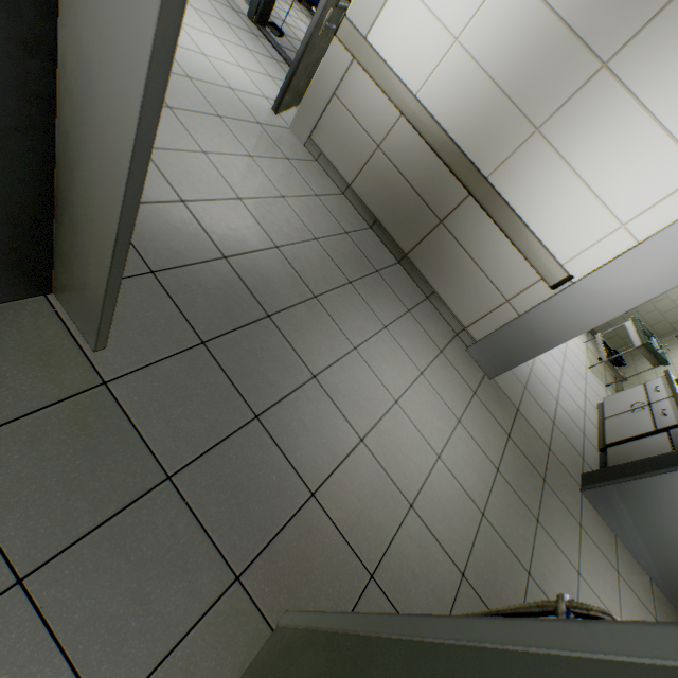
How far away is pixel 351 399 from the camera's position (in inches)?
89.4

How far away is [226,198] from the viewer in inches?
103

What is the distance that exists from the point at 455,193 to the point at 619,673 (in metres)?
3.32

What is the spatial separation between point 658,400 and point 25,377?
19.5ft

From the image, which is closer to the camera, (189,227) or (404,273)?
(189,227)

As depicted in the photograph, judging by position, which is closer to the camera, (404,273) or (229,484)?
(229,484)

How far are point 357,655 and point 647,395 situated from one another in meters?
5.25

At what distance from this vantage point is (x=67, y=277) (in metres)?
1.39

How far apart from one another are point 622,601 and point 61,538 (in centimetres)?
405

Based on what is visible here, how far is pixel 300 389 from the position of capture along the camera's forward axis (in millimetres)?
2076

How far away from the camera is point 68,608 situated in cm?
109

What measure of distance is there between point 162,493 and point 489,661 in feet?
4.11

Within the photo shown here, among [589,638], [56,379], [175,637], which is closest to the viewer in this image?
[589,638]

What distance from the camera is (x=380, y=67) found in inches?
123

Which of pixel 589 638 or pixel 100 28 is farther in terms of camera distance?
pixel 100 28

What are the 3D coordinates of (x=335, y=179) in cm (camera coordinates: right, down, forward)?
(-4, -179, 381)

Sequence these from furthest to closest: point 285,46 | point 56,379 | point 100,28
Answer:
point 285,46 > point 56,379 > point 100,28

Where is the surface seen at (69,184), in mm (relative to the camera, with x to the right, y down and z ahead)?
(-872, -499, 1097)

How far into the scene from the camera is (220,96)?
337cm

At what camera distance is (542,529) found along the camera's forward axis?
108 inches

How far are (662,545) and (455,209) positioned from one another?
3683 mm

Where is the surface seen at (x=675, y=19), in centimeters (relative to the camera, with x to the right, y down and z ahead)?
(211, -201, 213)

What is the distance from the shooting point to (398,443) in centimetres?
232
